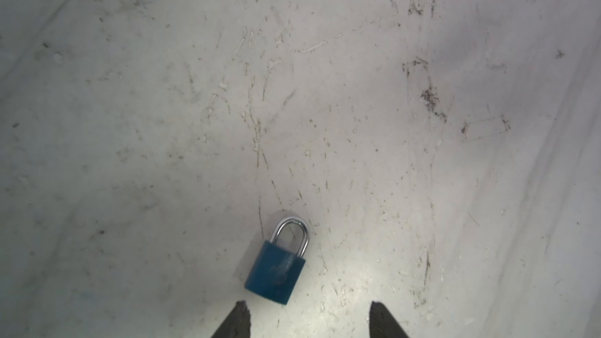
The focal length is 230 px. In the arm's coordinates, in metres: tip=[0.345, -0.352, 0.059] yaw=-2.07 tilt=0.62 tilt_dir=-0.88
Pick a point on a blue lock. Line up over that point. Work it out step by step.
Blue lock: pixel (276, 267)
Where the gripper would land: (295, 292)
Gap right in the picture: about -0.011 m
Gap up in the picture: about 0.014 m
Picture right, in the arm's axes = (cos(yaw), sin(yaw)) = (cos(-2.07), sin(-2.07)) = (-0.479, -0.878)
Picture up, in the arm's axes = (-sin(yaw), cos(yaw)) = (0.878, -0.479)
Move = gap right * picture right + gap up * picture up = -0.011 * (-0.479, -0.878) + 0.014 * (0.878, -0.479) = (0.018, 0.003) m
Target = tip + move = (0.345, -0.352) + (0.018, 0.003) = (0.363, -0.349) m
Length of the move = sqrt(0.018^2 + 0.003^2) = 0.018 m
Lined up before moving (within 0.02 m)? 0.018 < 0.02, so yes
